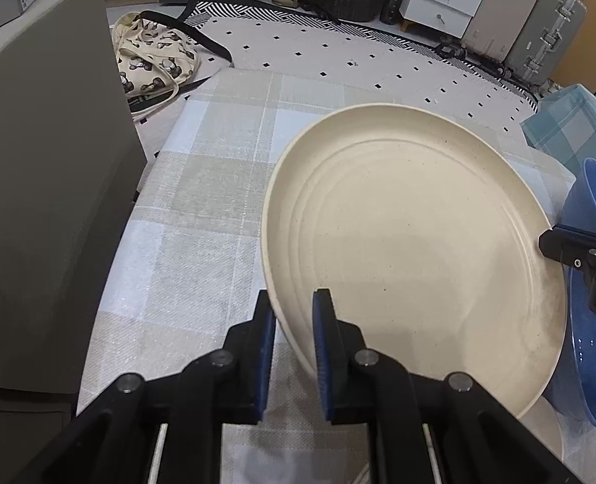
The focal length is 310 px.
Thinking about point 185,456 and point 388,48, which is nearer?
point 185,456

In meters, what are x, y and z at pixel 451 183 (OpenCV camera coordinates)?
(0.102, -0.037, 0.183)

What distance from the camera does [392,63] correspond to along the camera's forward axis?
1.027m

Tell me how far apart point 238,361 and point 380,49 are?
135.1 cm

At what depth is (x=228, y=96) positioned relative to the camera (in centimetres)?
29.5

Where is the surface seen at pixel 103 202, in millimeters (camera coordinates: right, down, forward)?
(-280, -52, 376)

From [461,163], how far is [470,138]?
2.0 cm

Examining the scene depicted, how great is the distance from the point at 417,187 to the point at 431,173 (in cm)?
1.7

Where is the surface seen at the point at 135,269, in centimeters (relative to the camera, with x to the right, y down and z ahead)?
(-11.8, 2.2, 20.1)

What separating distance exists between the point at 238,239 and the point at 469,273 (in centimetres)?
16.1

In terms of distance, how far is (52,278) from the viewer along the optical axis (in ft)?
0.879

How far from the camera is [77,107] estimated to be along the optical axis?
10.19 inches

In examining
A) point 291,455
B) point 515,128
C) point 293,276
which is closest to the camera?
point 293,276

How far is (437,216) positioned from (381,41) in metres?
1.313

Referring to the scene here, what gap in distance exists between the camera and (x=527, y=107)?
1160 mm

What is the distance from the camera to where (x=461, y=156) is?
18.7cm

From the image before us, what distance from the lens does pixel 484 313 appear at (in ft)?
0.498

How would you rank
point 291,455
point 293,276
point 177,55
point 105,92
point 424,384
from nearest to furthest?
point 424,384, point 293,276, point 291,455, point 105,92, point 177,55

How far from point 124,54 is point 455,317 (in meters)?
0.959

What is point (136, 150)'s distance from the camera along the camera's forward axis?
45.5cm

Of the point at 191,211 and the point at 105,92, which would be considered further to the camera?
the point at 105,92

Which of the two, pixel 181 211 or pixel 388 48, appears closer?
pixel 181 211

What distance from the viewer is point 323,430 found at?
173 mm
